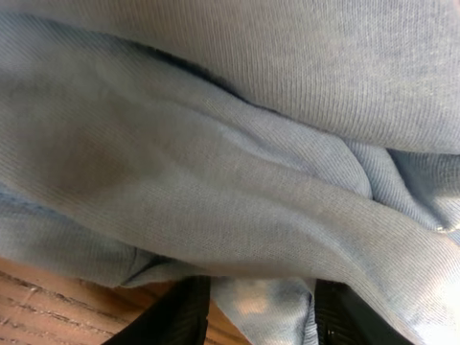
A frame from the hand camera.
* **the T-shirt at (243,164) vertical displacement from fingertip boresight, wrist camera (centimeters; positive means down):** -4
* **the T-shirt at (243,164) forward offset from the fingertips along the gripper's axis (centimeters):** 1
